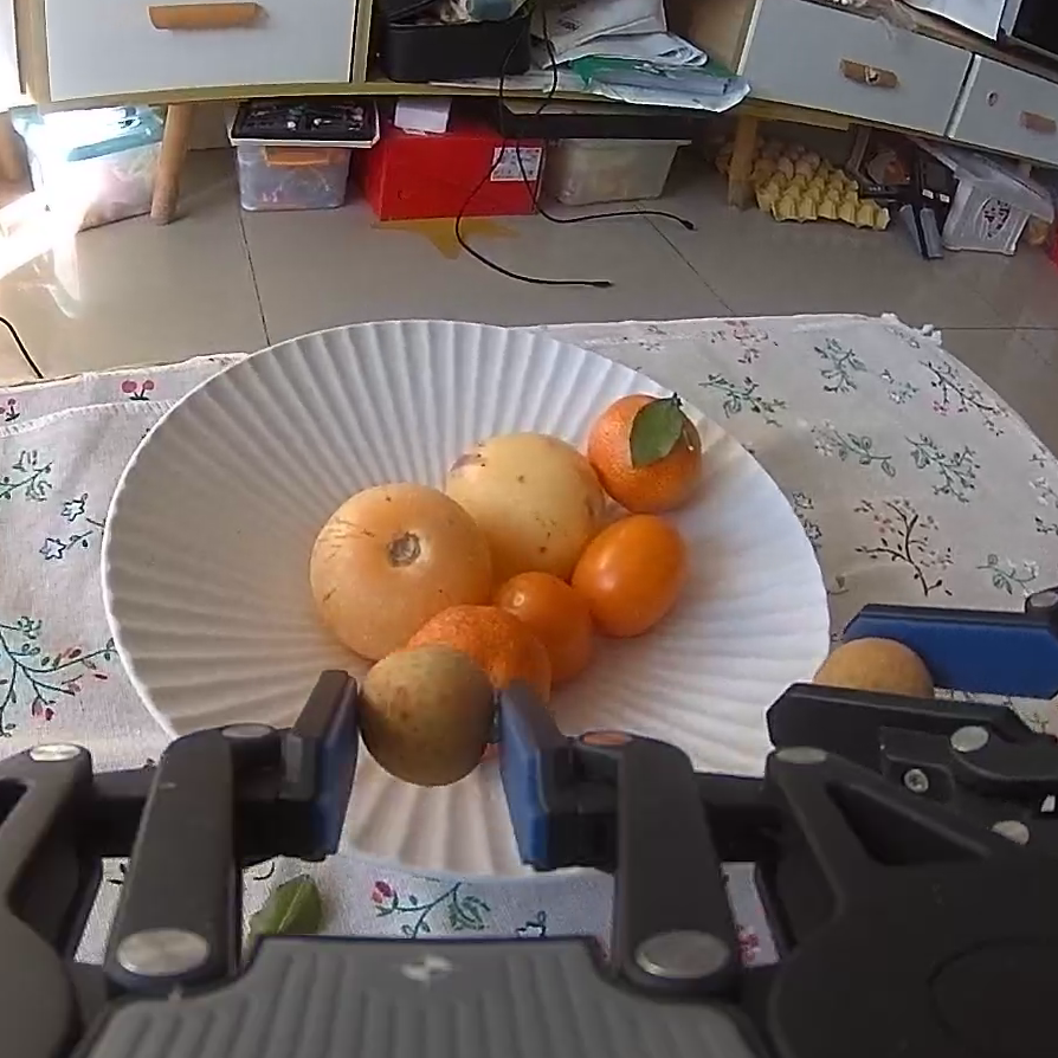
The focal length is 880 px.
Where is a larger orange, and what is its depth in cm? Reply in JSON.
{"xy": [632, 573], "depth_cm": 24.6}
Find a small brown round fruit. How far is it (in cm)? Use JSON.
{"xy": [428, 696], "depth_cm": 14.6}
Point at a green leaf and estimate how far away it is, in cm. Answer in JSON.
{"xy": [659, 424], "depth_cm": 26.5}
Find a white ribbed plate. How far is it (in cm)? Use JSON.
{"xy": [225, 498], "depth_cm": 26.5}
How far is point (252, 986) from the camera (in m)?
0.054
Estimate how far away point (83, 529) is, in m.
0.292
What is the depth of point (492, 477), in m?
0.264
